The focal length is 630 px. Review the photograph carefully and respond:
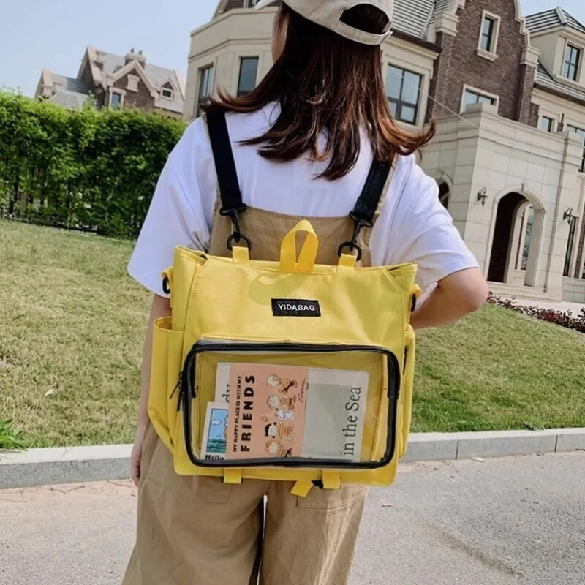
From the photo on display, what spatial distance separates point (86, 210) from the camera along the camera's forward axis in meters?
12.9

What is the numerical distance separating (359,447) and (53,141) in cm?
1269

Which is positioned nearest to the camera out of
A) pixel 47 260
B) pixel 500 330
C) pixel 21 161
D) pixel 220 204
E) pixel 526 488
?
pixel 220 204

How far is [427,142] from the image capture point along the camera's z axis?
1547 millimetres

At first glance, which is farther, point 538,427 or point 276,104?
point 538,427

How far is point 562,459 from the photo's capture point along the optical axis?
5602mm

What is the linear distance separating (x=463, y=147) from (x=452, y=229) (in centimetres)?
1861

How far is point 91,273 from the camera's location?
804cm

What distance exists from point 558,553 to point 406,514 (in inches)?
33.8

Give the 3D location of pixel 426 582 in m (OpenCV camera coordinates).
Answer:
(0.65, 1.41, 3.06)

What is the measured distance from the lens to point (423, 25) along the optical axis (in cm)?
2256

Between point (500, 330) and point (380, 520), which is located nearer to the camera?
point (380, 520)

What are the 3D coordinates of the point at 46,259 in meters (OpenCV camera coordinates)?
(-3.20, -0.42, 8.19)

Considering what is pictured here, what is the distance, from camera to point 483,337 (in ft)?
29.8

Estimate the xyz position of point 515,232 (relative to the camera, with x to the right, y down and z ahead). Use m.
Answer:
(8.19, -2.22, 23.16)

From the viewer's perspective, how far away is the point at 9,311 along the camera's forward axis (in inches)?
232

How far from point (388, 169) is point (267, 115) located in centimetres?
30

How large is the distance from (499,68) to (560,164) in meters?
5.56

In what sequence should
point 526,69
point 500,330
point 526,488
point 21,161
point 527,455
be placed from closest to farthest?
1. point 526,488
2. point 527,455
3. point 500,330
4. point 21,161
5. point 526,69

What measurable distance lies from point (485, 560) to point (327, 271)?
8.81 ft

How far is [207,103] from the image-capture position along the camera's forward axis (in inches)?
57.7

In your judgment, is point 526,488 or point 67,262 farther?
point 67,262

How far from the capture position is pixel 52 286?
703cm
